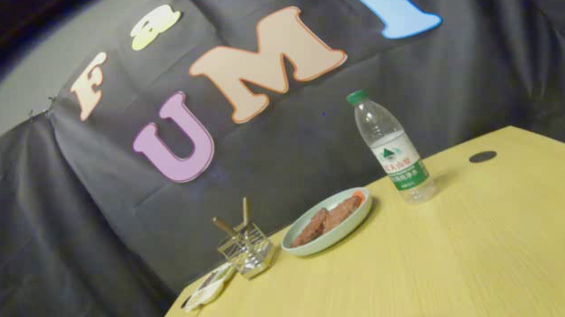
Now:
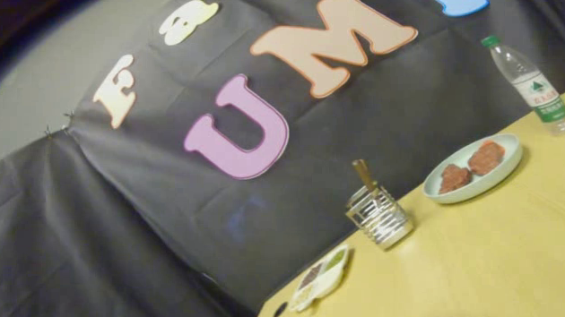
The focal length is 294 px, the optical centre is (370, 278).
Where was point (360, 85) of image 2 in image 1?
[279, 111]
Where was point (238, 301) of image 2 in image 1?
[164, 283]
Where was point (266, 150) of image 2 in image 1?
[195, 161]
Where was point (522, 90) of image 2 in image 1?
[377, 155]
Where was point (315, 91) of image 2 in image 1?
[236, 117]
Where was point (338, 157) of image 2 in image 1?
[254, 174]
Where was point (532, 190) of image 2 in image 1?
[338, 260]
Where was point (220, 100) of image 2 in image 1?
[162, 113]
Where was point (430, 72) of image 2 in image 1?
[347, 100]
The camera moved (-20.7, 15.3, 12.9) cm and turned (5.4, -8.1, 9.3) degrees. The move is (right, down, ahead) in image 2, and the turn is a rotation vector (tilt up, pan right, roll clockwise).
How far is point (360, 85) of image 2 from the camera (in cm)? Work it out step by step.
Match in image 1: (279, 111)
Lens distortion: too large to triangulate
Depth ≈ 61.7 cm
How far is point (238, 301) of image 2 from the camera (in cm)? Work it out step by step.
Match in image 1: (164, 283)
Lens distortion: too large to triangulate
Depth ≈ 99.9 cm
